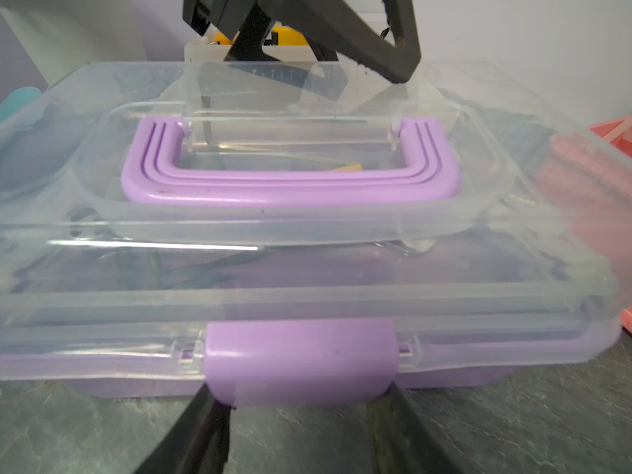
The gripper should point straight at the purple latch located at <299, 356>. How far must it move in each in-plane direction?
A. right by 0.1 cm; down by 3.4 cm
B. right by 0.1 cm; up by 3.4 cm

B

